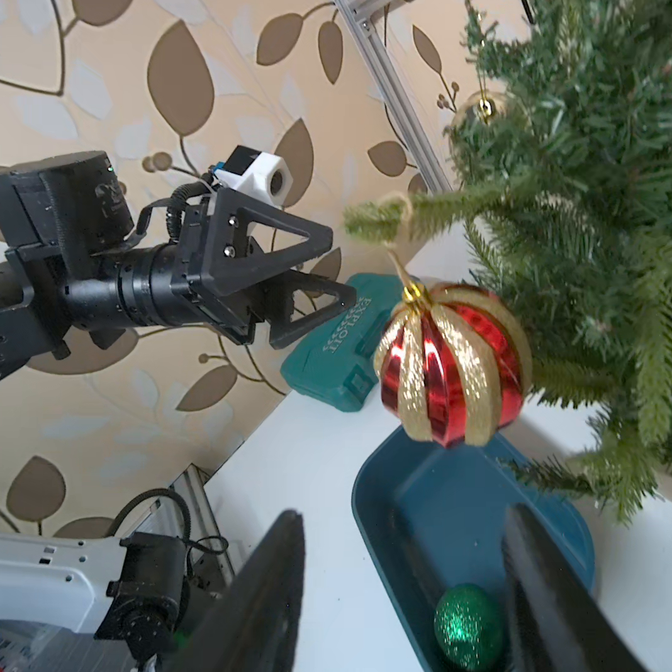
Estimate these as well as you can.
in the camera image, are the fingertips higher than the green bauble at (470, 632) yes
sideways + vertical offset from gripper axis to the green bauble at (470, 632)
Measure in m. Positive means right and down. [0.064, 0.300]
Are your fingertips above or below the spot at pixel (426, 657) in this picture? above
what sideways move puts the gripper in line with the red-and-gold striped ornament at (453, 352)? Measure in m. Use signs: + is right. 0.026
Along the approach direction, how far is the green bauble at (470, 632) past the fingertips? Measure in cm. 13.4
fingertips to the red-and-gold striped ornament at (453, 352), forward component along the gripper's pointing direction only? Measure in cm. 9.0
